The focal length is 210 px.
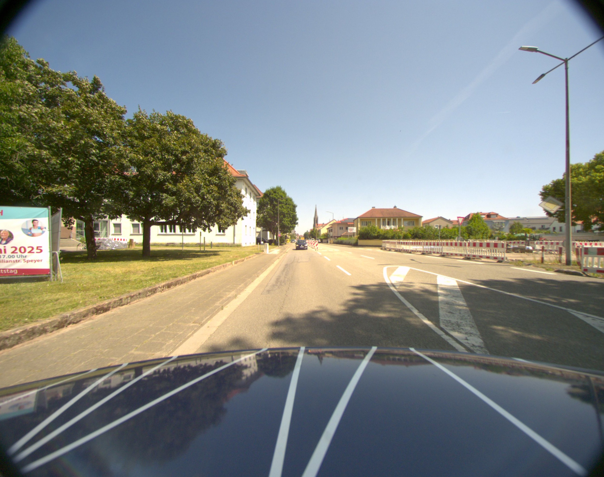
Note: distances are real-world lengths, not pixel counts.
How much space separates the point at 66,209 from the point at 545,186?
5087 cm

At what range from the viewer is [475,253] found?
17.4 metres

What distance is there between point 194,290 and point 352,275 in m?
6.08

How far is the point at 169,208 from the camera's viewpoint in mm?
11058

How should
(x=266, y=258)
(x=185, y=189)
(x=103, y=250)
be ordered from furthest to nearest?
1. (x=103, y=250)
2. (x=266, y=258)
3. (x=185, y=189)

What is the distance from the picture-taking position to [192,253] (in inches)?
752

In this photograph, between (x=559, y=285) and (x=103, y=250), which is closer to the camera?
(x=559, y=285)

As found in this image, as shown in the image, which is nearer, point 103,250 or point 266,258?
point 266,258

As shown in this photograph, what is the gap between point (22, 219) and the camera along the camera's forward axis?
17.3ft

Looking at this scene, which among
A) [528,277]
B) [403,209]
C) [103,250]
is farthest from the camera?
[403,209]

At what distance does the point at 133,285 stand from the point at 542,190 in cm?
4557

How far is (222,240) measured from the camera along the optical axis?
3138 centimetres

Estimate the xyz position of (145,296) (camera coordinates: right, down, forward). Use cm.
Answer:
(-373, 132, 503)

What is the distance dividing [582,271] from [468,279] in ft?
12.8

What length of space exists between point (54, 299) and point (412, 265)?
13.4m

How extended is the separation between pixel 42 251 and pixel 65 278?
1.99 metres

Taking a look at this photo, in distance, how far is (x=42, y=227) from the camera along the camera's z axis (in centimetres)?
542

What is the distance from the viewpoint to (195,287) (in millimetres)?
6900

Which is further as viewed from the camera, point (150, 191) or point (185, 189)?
point (150, 191)

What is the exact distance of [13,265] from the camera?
526 cm

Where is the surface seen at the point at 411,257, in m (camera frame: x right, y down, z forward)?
(8.08, 1.21, 15.78)

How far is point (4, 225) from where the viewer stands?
518 centimetres

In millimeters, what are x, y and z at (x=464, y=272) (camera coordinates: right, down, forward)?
(6891, 1353, 9043)
